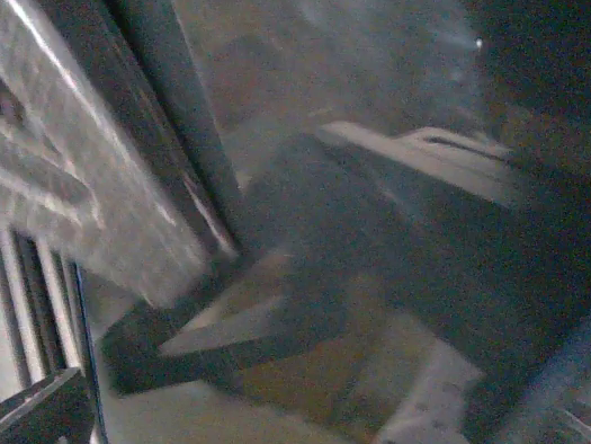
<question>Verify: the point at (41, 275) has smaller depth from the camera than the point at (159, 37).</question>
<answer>No.</answer>
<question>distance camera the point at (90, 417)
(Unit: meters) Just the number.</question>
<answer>0.091</answer>
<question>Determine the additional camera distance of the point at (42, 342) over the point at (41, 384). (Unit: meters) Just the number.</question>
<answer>0.231</answer>
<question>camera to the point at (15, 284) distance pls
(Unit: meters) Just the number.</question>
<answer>0.324</answer>
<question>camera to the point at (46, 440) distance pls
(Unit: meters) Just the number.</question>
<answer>0.074</answer>
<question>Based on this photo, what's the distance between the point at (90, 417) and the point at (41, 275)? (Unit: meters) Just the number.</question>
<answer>0.283</answer>
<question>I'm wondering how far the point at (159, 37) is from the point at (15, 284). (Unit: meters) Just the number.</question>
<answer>0.338</answer>
